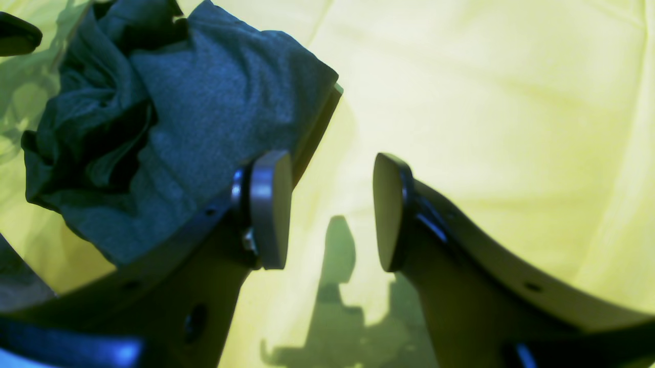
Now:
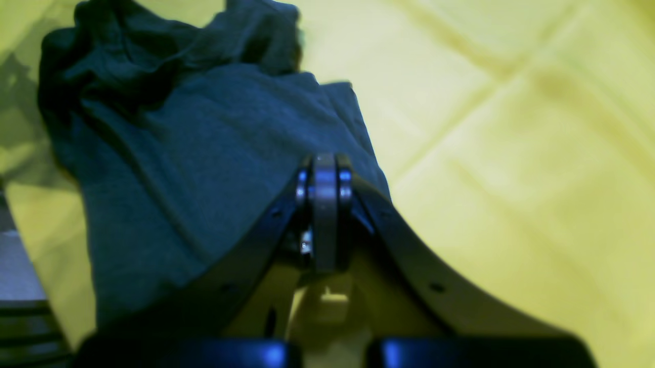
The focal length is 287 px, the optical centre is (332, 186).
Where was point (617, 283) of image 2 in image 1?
[518, 74]
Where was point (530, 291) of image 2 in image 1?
[441, 112]
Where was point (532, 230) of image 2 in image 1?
[429, 61]
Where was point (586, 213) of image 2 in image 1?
[473, 26]
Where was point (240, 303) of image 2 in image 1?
on the gripper
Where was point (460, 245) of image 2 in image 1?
[368, 99]
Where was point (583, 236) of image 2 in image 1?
[476, 47]
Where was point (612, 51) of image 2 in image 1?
out of view
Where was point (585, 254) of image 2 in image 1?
[481, 62]
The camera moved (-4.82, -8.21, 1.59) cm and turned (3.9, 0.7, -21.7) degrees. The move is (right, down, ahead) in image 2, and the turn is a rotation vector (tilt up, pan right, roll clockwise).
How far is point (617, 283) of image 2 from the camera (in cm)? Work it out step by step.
Match in image 1: (518, 74)
Lens distortion: small
Without the rotation = (518, 74) rotated by (-3.9, -0.7, 21.7) degrees = (534, 170)
Parallax in y = 170 − 283 = -113 px
Pixels from centre = 170 − 186 = -16 px
Depth = (focal length × move down − pixels from centre × move ahead) / parallax = (287 × (-8.21) − (-16) × 1.59) / (-113) = (-2356.27 − (-25.44)) / (-113) = -2330.83 / (-113) = 20.6 cm
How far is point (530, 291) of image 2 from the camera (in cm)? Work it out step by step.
Match in image 1: (441, 112)
Lens distortion: small
Without the rotation = (441, 112) rotated by (-3.9, -0.7, 21.7) degrees = (452, 176)
Parallax in y = 176 − 291 = -115 px
Pixels from centre = 176 − 186 = -10 px
Depth = (focal length × move down − pixels from centre × move ahead) / parallax = (287 × (-8.21) − (-10) × 1.59) / (-115) = (-2356.27 − (-15.9)) / (-115) = -2340.37 / (-115) = 20.4 cm
